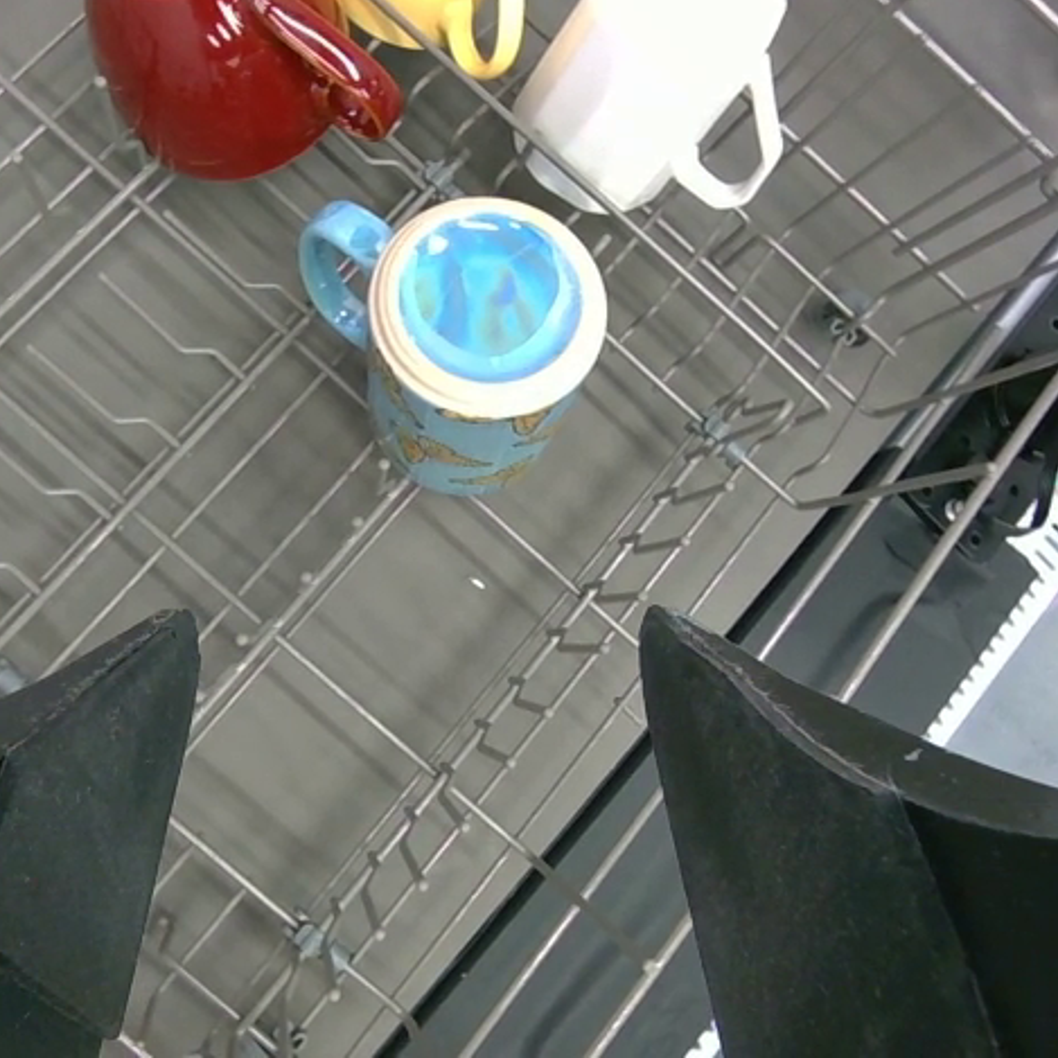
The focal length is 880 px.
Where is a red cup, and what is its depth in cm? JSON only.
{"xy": [231, 71], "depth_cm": 34.6}
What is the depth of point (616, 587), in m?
0.465
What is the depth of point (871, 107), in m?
0.524
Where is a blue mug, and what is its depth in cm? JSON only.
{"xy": [477, 330], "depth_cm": 30.3}
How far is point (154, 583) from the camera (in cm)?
42.3
